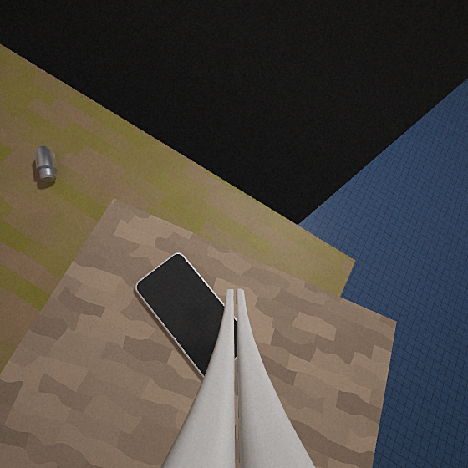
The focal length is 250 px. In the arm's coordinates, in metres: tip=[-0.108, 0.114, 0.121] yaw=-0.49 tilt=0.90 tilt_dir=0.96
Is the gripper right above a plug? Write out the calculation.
Plug: pixel (45, 163)
Spot straight below the gripper: (210, 305)
Offset right in the picture ≈ -0.212 m
Offset up in the picture ≈ 0.178 m
Picture right, in the arm's axes = (cos(yaw), sin(yaw)) = (cos(-0.49), sin(-0.49)) = (0.882, -0.471)
Picture up, in the arm's axes = (-sin(yaw), cos(yaw)) = (0.471, 0.882)
Move = offset right × picture right + offset up × picture up = -0.212 × (0.882, -0.471) + 0.178 × (0.471, 0.882) = (-0.103, 0.257) m
Target = tip + move = (-0.108, 0.114) + (-0.103, 0.257) = (-0.211, 0.371) m
Distance to move = √((-0.103)² + 0.257²) = 0.277 m
Lined up (within 0.02 m)? 0.277 ≥ 0.02, so no
